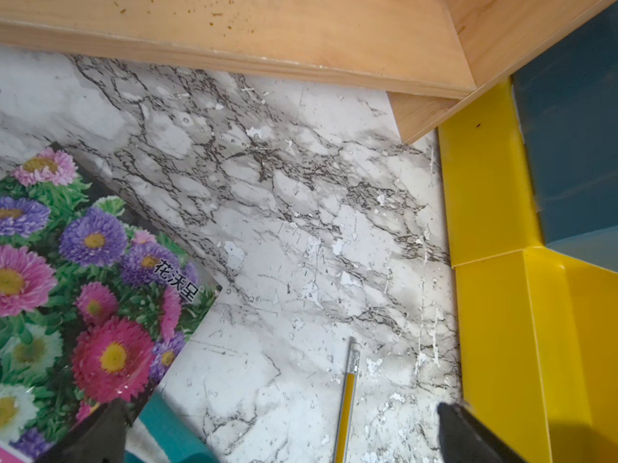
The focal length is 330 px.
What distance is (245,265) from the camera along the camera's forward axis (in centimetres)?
20.6

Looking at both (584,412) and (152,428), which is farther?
(584,412)

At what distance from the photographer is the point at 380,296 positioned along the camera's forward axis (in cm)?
25.5

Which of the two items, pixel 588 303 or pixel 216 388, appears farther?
pixel 588 303

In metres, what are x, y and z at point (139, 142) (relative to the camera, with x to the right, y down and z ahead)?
(-0.104, -0.051, 0.192)

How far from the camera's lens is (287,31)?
17.6 centimetres

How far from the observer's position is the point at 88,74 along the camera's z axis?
18.7cm

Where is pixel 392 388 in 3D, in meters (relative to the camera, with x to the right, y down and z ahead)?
(0.058, 0.104, 0.238)

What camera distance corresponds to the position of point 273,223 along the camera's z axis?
22.5cm

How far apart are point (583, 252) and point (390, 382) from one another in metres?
0.160

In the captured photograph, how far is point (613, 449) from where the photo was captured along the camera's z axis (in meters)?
0.320

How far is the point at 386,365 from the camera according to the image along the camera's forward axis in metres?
0.240

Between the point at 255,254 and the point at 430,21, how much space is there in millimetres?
206

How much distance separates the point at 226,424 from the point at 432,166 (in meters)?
0.277

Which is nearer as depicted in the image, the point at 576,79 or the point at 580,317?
the point at 576,79

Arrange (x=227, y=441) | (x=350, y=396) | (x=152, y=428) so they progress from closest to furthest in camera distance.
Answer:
(x=152, y=428) < (x=227, y=441) < (x=350, y=396)

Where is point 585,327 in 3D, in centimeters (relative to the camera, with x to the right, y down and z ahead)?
(27.5, 9.0, 35.5)

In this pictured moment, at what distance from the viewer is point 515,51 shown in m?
0.239

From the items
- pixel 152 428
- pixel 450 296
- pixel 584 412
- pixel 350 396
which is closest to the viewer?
pixel 152 428

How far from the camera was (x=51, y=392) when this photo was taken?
4.96 inches

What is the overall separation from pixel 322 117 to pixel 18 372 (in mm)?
247

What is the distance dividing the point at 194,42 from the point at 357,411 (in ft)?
0.725

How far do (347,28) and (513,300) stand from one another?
21.2cm
